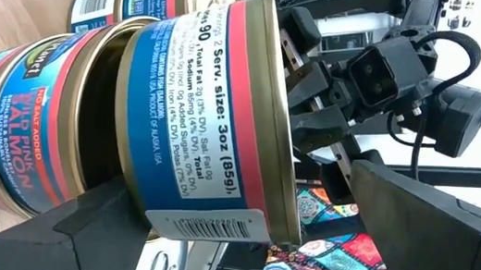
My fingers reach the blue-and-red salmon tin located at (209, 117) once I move 0.6 inches left, 1.2 inches up and 1.0 inches back.
